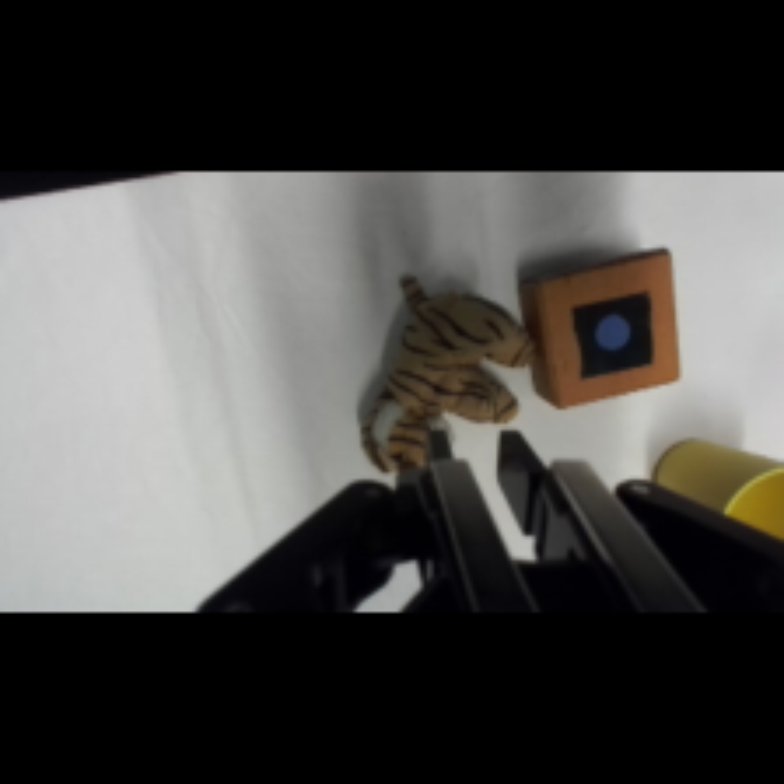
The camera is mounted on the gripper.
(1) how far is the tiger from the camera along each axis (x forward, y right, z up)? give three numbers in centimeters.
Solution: (26.7, 2.7, 1.6)
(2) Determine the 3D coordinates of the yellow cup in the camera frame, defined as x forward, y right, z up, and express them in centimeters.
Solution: (26.9, 22.1, -5.4)
